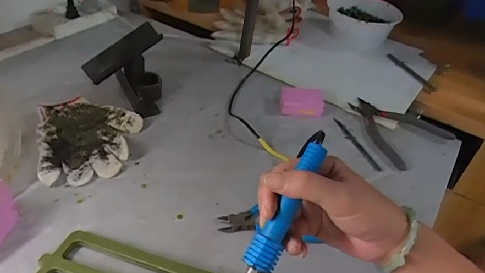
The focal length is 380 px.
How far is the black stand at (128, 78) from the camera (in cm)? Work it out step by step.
Edge pixels: (146, 21), (146, 117)
Actual size ≈ 16.5 cm
Apparent size = 117 − 21 = 96 px
Depth = focal length × actual size ÷ apparent size = 380 × 16.5 ÷ 96 = 65.3 cm
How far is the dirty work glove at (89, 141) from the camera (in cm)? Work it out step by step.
Edge pixels: (36, 126), (143, 126)
Actual size ≈ 16.5 cm
Apparent size = 143 − 36 = 107 px
Depth = focal length × actual size ÷ apparent size = 380 × 16.5 ÷ 107 = 58.6 cm
